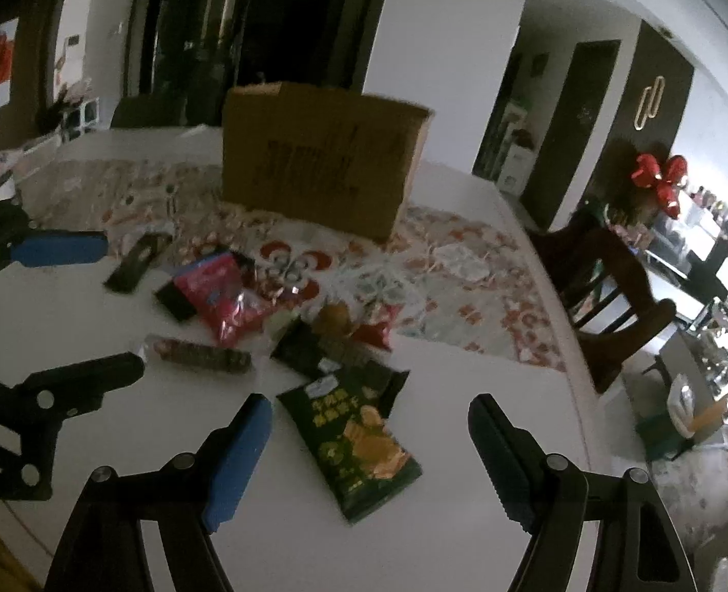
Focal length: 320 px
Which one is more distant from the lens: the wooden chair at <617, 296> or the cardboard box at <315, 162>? the wooden chair
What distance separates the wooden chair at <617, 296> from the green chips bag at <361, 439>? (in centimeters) 52.7 centimetres
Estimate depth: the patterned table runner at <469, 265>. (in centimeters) 36.8 centimetres
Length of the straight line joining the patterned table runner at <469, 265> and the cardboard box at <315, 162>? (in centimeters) 21.5 centimetres
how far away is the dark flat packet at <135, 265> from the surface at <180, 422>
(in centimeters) 17.4 centimetres
